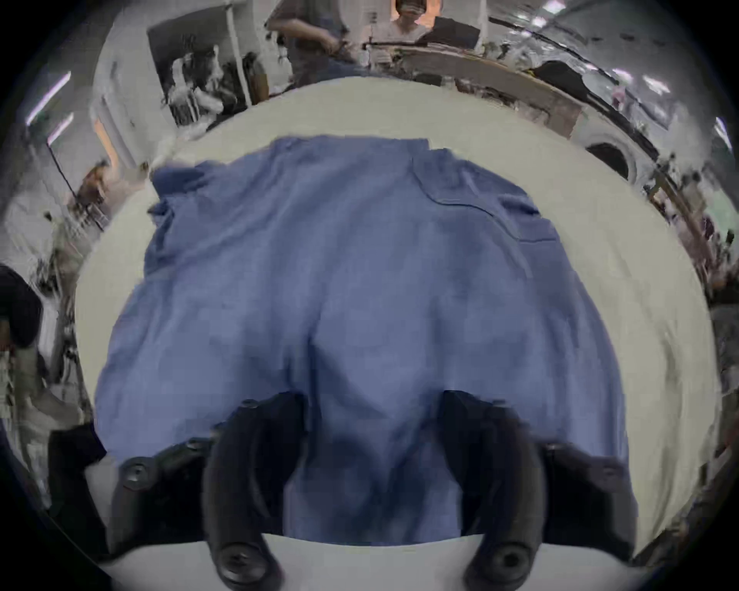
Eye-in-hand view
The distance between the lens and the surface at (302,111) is 279mm.
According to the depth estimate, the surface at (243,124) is 282mm from the camera.
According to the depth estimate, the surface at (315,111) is 273mm from the camera.
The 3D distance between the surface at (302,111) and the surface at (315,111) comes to 28mm.
